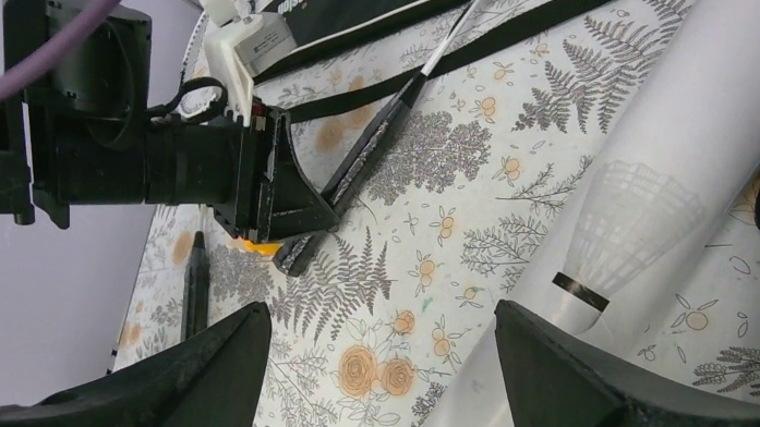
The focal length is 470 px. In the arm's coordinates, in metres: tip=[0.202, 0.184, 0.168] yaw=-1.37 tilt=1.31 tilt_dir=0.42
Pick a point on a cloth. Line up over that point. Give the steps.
Cloth: at (384, 315)
Spot straight below the gripper: (570, 364)
Offset right in the image ≈ -0.137 m
Offset up in the image ≈ 0.049 m
Image right, in the arm's axes = (cos(yaw), sin(yaw)) = (cos(-1.37), sin(-1.37)) = (0.199, -0.980)
Image up, in the arm's axes = (-sin(yaw), cos(yaw)) = (0.980, 0.199)
Move = offset right × image right + offset up × image up = -0.137 × (0.199, -0.980) + 0.049 × (0.980, 0.199) = (0.021, 0.144) m
Goal = tip + move = (0.202, 0.184) + (0.021, 0.144) = (0.223, 0.328) m
Distance to move = √(0.021² + 0.144²) = 0.146 m
Lined up before the move (within 0.02 m)? 0.146 ≥ 0.02, so no
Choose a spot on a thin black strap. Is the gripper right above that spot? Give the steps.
Thin black strap: at (483, 45)
Spot straight below the gripper: (570, 364)
Offset right in the image ≈ -0.032 m
Offset up in the image ≈ 0.249 m
Image right, in the arm's axes = (cos(yaw), sin(yaw)) = (cos(-1.37), sin(-1.37)) = (0.199, -0.980)
Image up, in the arm's axes = (-sin(yaw), cos(yaw)) = (0.980, 0.199)
Move = offset right × image right + offset up × image up = -0.032 × (0.199, -0.980) + 0.249 × (0.980, 0.199) = (0.238, 0.081) m
Goal = tip + move = (0.202, 0.184) + (0.238, 0.081) = (0.440, 0.265) m
Distance to move = √(0.238² + 0.081²) = 0.251 m
Lined up (within 0.02 m)? 0.251 ≥ 0.02, so no
